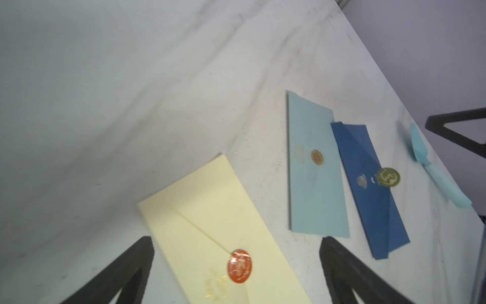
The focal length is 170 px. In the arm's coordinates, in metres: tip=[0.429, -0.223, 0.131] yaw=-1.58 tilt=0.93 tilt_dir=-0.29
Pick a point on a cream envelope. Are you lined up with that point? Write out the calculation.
Cream envelope: pixel (210, 205)
Where the gripper would land, going straight down: (204, 238)
Error right in the picture: about 0.005 m
Error up in the picture: about 0.033 m
Picture right, in the arm's axes = (cos(yaw), sin(yaw)) = (cos(-1.58), sin(-1.58)) = (-0.009, -1.000)
Picture up, in the arm's axes = (-sin(yaw), cos(yaw)) = (1.000, -0.009)
Move = error right * picture right + error up * picture up = 0.005 * (-0.009, -1.000) + 0.033 * (1.000, -0.009) = (0.033, -0.005) m
Goal = tip + move = (0.429, -0.223) + (0.033, -0.005) = (0.462, -0.228) m
Distance to move = sqrt(0.033^2 + (-0.005)^2) = 0.033 m
Lined up (within 0.02 m)? 0.033 >= 0.02, so no
